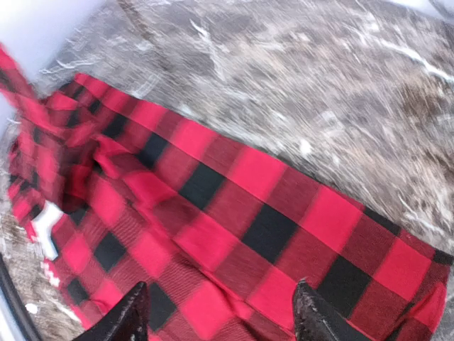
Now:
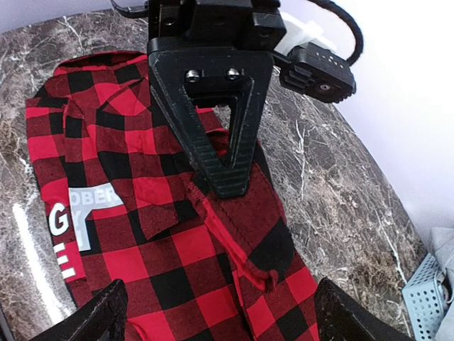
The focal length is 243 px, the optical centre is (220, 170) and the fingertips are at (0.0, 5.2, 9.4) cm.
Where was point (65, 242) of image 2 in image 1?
[45, 260]
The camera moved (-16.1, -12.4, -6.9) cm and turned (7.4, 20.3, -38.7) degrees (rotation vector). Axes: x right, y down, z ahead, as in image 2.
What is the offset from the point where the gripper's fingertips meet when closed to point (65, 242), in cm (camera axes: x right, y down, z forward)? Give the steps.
Same point in image 1: (45, 260)
Lens distortion: too large to triangulate
Depth by eye ≈ 20.6 cm
Right of the camera ≈ -15.8 cm
Down from the camera ≈ 7.3 cm
Offset = (right, down, depth) − fingertips = (-15.8, 7.3, 20.6) − (0.0, 5.2, 9.4) = (-15.8, 2.1, 11.2) cm
Between the fingers? no
